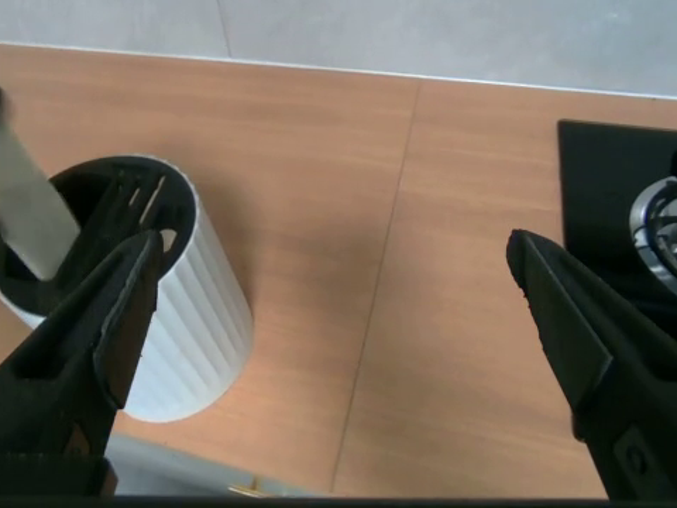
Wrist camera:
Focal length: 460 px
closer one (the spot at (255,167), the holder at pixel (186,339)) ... holder at pixel (186,339)
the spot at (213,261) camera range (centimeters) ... 34
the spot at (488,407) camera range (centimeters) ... 43
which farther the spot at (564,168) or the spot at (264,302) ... spot at (564,168)
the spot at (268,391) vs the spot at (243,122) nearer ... spot at (268,391)
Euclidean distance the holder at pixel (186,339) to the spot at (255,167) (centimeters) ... 35
